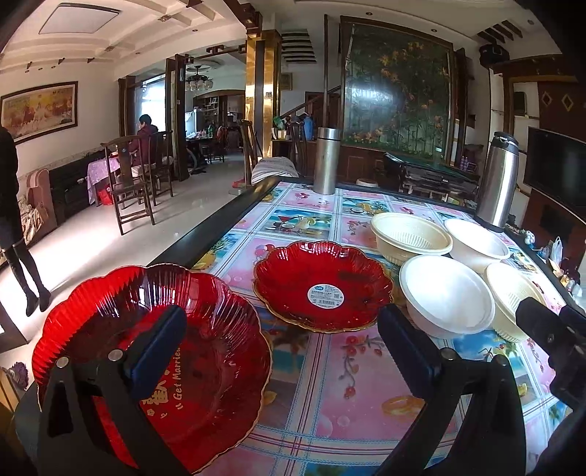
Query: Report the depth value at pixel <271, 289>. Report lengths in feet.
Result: 0.8
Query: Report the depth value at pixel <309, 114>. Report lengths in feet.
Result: 10.7
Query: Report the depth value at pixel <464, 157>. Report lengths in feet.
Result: 8.4
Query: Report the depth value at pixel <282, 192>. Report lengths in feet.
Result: 2.0
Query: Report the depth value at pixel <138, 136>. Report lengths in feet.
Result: 5.7
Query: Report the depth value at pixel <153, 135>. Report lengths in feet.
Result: 7.9
